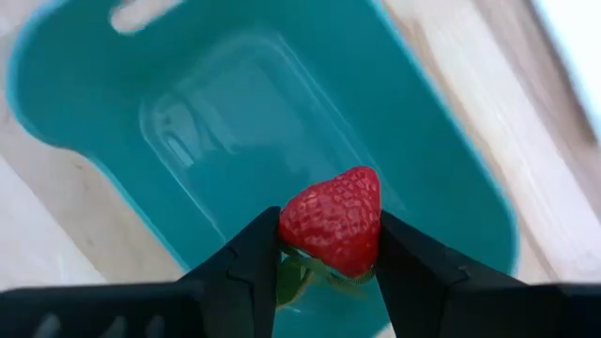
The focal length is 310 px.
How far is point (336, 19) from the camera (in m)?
0.116
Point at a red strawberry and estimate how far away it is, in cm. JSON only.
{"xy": [332, 220], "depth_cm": 8.3}
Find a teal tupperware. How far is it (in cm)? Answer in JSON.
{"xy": [441, 160], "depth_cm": 11.6}
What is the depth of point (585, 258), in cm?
17.8
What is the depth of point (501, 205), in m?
0.101
